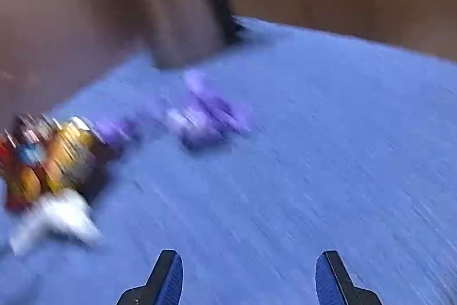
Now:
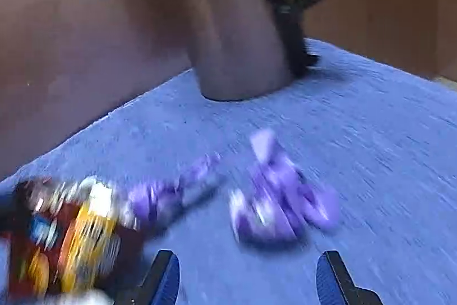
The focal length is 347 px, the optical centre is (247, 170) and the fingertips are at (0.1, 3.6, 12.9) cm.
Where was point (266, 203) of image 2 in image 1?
[199, 115]
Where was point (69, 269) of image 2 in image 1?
[55, 173]
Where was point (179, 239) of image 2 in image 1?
[142, 165]
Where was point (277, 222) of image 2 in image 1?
[207, 127]
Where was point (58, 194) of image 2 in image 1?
[44, 125]
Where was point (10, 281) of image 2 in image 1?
[5, 198]
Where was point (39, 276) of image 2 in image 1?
[29, 185]
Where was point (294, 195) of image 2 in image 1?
[217, 109]
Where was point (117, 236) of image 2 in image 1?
[92, 154]
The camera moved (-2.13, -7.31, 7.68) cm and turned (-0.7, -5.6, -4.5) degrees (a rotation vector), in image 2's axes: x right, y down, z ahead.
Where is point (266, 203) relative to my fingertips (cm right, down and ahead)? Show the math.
Match in image 1: (199, 115)
Lens distortion: small
Corrected for the turn = (199, 115) rotated by (0.7, 5.6, 4.5) degrees = (238, 109)
Shift in y = 109 − 203 = -94 px
Pixels from centre = 109 − 170 = -61 px
Depth = (focal length × move down − pixels from centre × move ahead) / shift = (347 × (-7.31) − (-61) × 7.68) / (-94) = (-2536.57 − (-468.48)) / (-94) = -2068.09 / (-94) = 22.0 cm
Right of the camera = (x − centre x) × depth / focal length = (266 − 247) × 22.0 / 347 = 1.2 cm
Down from the camera = (y − centre y) × depth / focal length = (203 − 170) × 22.0 / 347 = 2.1 cm
Offset = (right, down, depth) − fingertips = (1.2, 2.1, 22.0) − (0.1, 3.6, 12.9) = (1.1, -1.5, 9.1) cm
Would the fingertips close on that exact spot? no
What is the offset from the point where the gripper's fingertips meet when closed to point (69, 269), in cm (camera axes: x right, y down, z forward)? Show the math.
Match in image 1: (55, 173)
Lens distortion: too large to triangulate
Estimated depth ≈ 19.1 cm
Right of the camera ≈ -11.2 cm
Down from the camera ≈ 6.2 cm
Offset = (right, down, depth) − fingertips = (-11.2, 6.2, 19.1) − (0.1, 3.6, 12.9) = (-11.3, 2.6, 6.2) cm
Would the fingertips close on that exact spot? no
